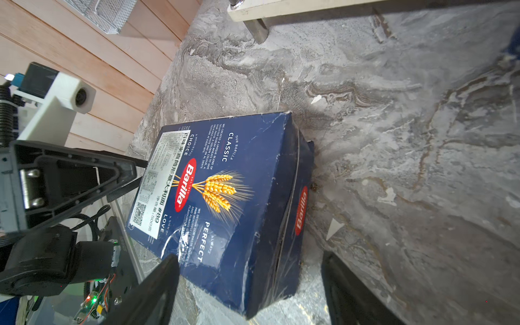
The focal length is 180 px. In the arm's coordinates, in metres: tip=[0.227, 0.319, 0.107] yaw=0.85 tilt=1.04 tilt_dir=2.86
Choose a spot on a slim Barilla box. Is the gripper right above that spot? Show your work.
Slim Barilla box: at (223, 195)
Where the gripper would land: (311, 259)
Gap right in the picture ≈ -0.040 m
Gap up in the picture ≈ 0.043 m
Picture right, in the arm's axes = (cos(yaw), sin(yaw)) = (cos(0.85), sin(0.85)) = (0.660, 0.751)
Picture up, in the arm's axes = (-sin(yaw), cos(yaw)) = (-0.751, 0.660)
Move = gap right · picture right + gap up · picture up = -0.040 · (0.660, 0.751) + 0.043 · (-0.751, 0.660) = (-0.059, -0.002) m
New position = tip + move = (0.227, 0.319) + (-0.059, -0.002) = (0.168, 0.317) m
Length of the move = √((-0.059)² + (-0.002)²) = 0.059 m
Lined up (within 0.02 m)? 0.059 ≥ 0.02, so no
